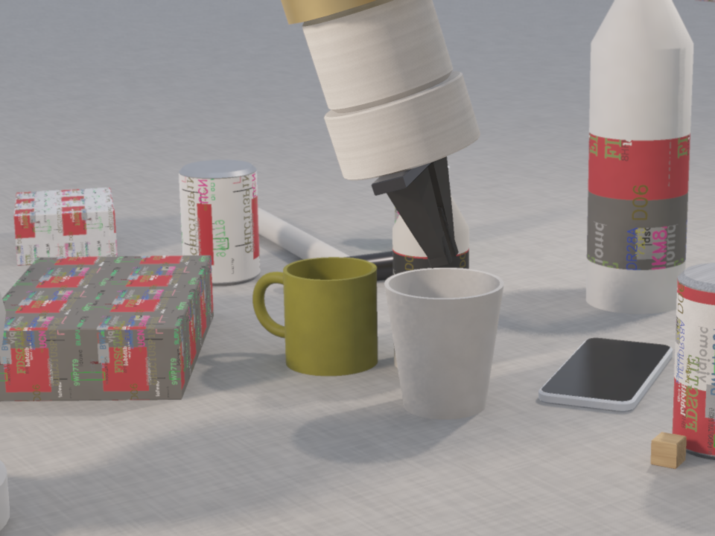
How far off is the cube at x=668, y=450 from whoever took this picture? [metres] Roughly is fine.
The camera sees the cube at x=668, y=450 at a depth of 1.0 m.
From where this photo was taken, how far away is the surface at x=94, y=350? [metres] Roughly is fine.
The estimated depth of the surface at x=94, y=350 from the camera is 1.2 m.
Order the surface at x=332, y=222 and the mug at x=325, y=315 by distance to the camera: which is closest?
Of the surface at x=332, y=222 and the mug at x=325, y=315, the camera is closer to the mug at x=325, y=315.
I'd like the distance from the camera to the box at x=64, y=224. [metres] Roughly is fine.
The box at x=64, y=224 is at a depth of 1.6 m.
